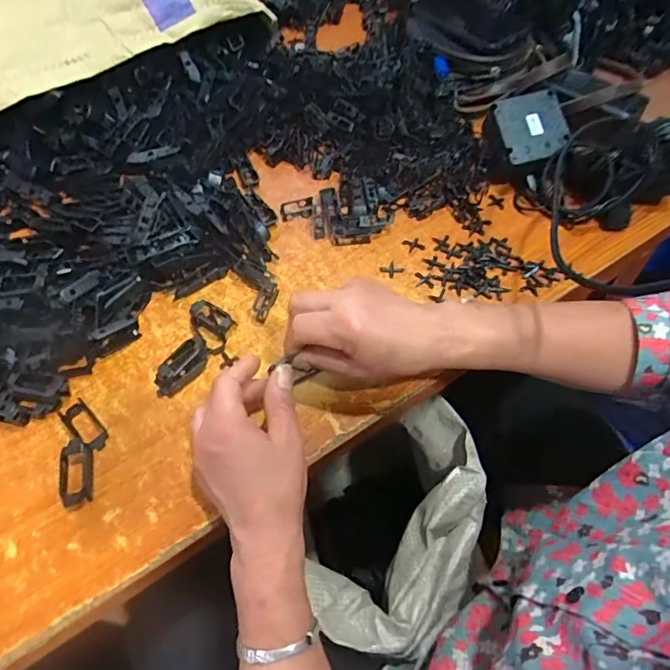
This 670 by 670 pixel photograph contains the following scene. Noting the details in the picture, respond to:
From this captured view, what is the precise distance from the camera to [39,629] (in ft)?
1.104

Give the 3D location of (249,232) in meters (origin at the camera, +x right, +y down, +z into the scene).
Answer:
(-0.091, -0.109, 0.524)

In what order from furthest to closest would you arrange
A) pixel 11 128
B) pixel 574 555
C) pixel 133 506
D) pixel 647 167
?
1. pixel 11 128
2. pixel 647 167
3. pixel 133 506
4. pixel 574 555

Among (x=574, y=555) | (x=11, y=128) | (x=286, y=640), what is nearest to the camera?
(x=286, y=640)

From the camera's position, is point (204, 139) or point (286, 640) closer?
point (286, 640)

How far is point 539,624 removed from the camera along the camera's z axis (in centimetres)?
30.2

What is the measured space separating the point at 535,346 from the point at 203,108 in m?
0.490

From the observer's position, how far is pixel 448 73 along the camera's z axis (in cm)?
64.3

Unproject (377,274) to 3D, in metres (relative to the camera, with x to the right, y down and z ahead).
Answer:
(0.043, -0.062, 0.501)

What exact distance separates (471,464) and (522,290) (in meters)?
0.179

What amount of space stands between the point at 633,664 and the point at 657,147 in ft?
1.550

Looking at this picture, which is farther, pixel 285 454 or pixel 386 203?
pixel 386 203

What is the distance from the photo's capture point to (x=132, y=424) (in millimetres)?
422

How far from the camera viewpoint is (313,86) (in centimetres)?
60.0

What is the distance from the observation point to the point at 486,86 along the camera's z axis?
64.9 cm

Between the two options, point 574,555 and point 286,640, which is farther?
point 574,555

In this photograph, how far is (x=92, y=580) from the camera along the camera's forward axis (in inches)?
13.87

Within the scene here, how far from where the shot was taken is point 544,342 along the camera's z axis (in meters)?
0.384

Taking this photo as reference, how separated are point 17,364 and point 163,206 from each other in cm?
21.0

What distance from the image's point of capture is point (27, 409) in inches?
16.60

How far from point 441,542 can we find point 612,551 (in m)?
0.237

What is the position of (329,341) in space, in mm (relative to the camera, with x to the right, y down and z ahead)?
(-4, 5, 362)

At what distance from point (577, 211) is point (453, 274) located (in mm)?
154
